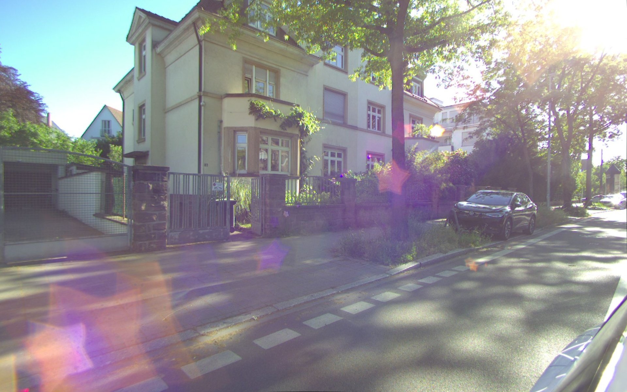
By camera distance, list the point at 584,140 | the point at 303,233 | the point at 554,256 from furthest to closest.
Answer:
the point at 584,140 > the point at 303,233 > the point at 554,256

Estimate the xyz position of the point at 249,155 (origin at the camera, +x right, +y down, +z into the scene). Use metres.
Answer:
(-2.45, -1.45, 13.40)

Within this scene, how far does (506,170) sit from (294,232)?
22777mm

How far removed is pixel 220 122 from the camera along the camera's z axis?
13675 millimetres

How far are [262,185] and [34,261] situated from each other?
208 inches

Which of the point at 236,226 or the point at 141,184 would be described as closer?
the point at 141,184

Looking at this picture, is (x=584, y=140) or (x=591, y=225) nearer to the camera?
(x=591, y=225)

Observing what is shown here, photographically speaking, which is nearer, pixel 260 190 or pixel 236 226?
pixel 260 190

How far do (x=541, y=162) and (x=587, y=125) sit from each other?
13.9m

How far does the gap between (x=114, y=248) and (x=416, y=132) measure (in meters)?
22.9

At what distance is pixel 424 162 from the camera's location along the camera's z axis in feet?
70.0

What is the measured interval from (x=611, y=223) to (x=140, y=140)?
2428 cm

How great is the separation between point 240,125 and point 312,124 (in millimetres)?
3919

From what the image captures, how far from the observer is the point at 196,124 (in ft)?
44.6

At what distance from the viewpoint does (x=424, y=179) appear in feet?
56.1

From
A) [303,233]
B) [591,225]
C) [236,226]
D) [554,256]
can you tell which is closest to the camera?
[554,256]

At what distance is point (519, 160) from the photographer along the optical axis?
26461mm

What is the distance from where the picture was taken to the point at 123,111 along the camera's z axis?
22.1 m

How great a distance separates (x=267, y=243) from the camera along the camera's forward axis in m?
8.29

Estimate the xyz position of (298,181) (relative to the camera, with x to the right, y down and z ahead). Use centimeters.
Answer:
(-50, -51, 1539)

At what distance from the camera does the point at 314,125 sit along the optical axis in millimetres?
17415

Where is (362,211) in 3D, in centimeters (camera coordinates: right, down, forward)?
(201, 68, 1225)

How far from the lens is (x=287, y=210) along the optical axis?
9711 millimetres
